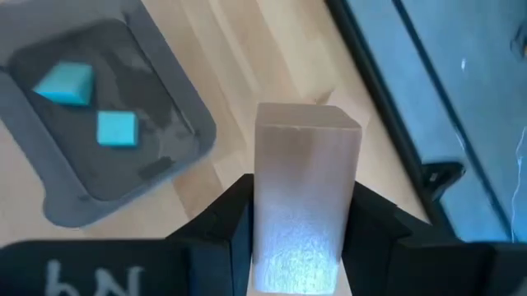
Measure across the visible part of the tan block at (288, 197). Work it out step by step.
Actual size ≈ 3.0 cm
Edges: (254, 196), (350, 201)
Apparent size = √((350 - 254)² + (201 - 196)²) = 96 px
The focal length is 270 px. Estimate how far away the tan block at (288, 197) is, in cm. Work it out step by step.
Depth = focal length · actual size / apparent size = 270 · 3.0 / 96 = 8.4 cm
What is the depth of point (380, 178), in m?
0.369
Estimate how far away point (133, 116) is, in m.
0.255
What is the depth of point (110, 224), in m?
0.266
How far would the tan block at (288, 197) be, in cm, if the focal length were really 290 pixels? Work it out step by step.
Depth = focal length · actual size / apparent size = 290 · 3.0 / 96 = 9.1 cm
